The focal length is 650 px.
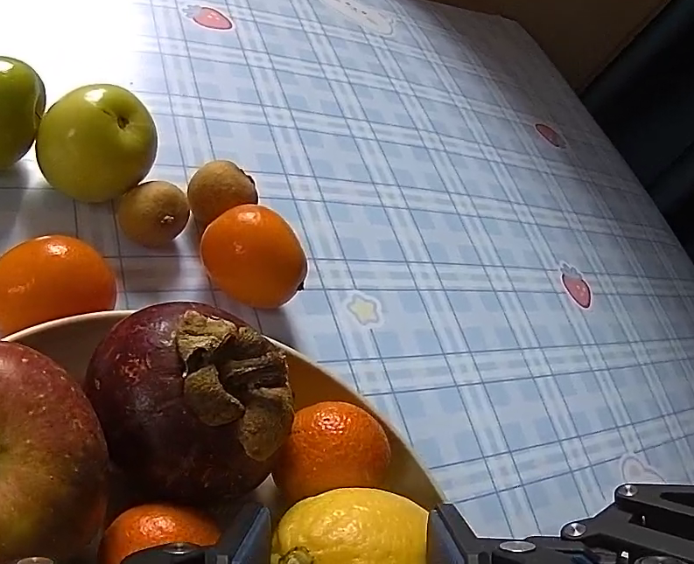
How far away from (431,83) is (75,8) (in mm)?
235

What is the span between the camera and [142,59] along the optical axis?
0.304 meters

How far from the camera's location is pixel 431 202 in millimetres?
343

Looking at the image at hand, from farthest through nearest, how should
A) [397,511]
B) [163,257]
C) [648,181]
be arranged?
1. [648,181]
2. [163,257]
3. [397,511]

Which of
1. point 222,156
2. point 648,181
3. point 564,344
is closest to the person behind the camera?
point 222,156

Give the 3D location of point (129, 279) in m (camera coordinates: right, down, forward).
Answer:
(-0.078, -0.002, 0.227)

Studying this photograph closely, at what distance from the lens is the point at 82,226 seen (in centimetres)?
23.0

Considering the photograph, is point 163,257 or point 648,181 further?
point 648,181

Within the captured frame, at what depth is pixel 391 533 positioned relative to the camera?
14.4 centimetres

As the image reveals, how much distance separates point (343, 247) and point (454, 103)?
0.190m

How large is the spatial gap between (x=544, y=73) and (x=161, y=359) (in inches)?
20.08

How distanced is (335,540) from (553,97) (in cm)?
48.0

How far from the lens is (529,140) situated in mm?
451

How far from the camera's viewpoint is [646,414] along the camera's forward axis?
1.095 feet

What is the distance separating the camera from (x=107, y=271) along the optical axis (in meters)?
0.195

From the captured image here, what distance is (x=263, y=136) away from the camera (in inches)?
12.24

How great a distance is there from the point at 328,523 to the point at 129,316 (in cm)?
7.6

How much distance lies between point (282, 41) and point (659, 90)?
0.442 meters

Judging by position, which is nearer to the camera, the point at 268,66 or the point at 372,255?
the point at 372,255

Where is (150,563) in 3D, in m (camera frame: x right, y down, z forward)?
(-0.032, 0.044, 0.093)

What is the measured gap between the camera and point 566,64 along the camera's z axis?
2.119ft

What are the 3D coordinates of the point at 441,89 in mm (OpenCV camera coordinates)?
(64, -133, 432)

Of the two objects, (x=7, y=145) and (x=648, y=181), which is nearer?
(x=7, y=145)
